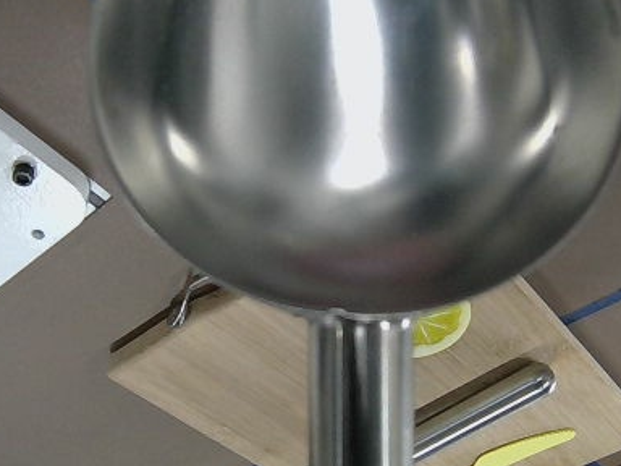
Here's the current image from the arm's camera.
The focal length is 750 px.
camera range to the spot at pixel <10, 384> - 19.5 in
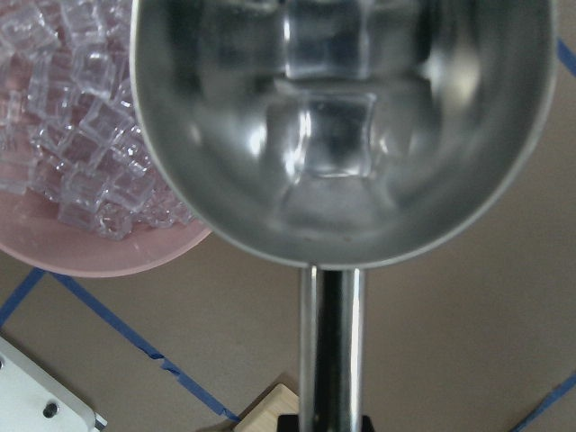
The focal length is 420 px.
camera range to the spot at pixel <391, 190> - 5.2 in
